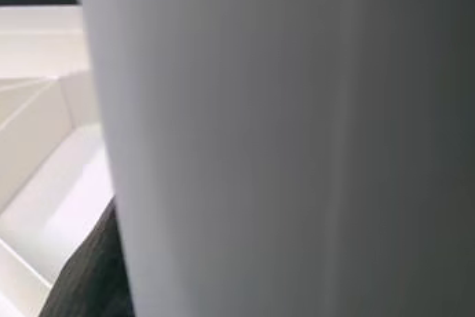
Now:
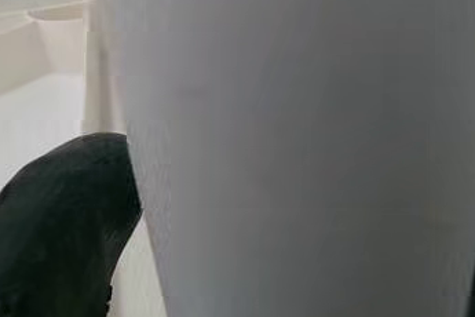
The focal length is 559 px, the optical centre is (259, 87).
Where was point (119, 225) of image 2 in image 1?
on the gripper
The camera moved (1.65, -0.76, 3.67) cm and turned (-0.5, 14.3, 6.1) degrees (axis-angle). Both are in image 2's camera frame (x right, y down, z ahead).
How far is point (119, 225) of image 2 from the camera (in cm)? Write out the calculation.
In image 1: it moves with the camera, so can't triangulate
Depth by eye ≈ 7.8 cm
